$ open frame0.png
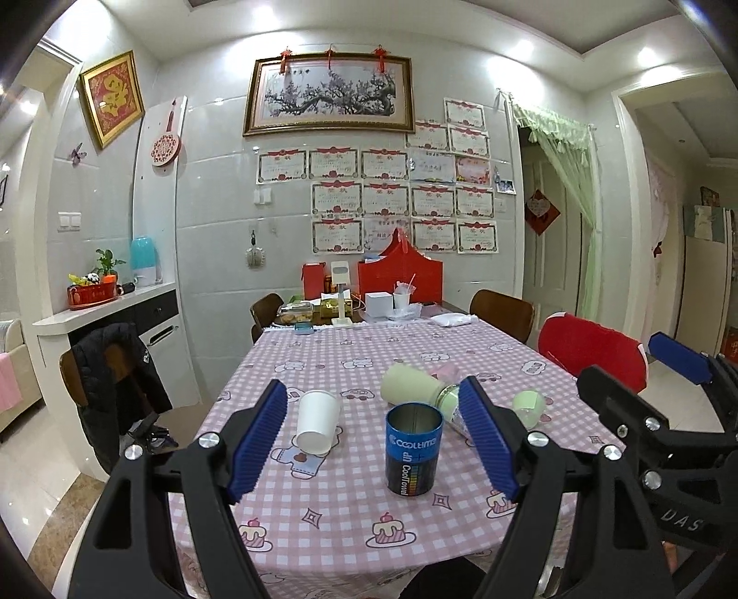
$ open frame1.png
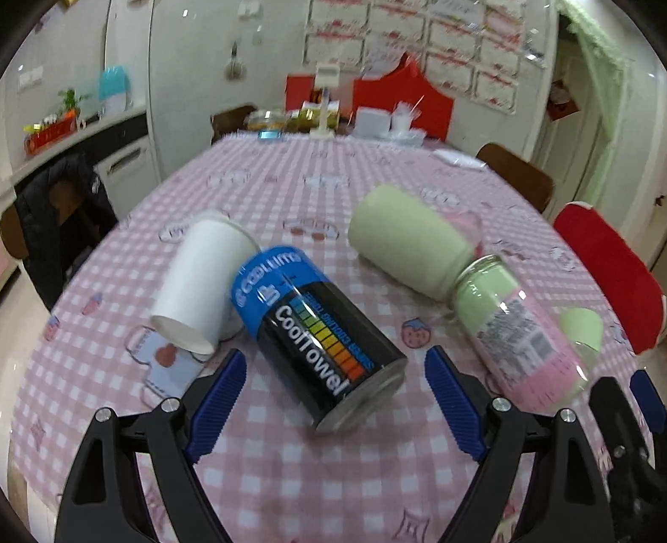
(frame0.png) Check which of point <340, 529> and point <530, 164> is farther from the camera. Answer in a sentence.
Comparing point <530, 164> and point <340, 529>, the more distant object is point <530, 164>.
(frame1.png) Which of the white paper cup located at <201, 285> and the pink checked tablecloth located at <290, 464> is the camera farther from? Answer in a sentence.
Between the pink checked tablecloth located at <290, 464> and the white paper cup located at <201, 285>, the one that lies farther from the camera is the white paper cup.
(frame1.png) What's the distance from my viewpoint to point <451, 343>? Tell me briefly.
Point <451, 343> sits 0.202 meters from the camera.
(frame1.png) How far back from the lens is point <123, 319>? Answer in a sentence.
The estimated depth of point <123, 319> from the camera is 0.182 meters.
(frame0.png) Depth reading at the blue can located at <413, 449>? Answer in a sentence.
From where the picture was taken, the blue can located at <413, 449> is about 0.276 meters away.
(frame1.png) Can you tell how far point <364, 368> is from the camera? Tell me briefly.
Point <364, 368> is at a depth of 0.112 meters.
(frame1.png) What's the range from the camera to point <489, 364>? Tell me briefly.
The z-distance from the camera to point <489, 364> is 0.165 meters.
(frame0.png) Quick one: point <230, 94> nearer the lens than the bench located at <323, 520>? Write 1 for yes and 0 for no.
0
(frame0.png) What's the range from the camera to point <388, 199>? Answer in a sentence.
By my estimate, point <388, 199> is 1.471 meters from the camera.
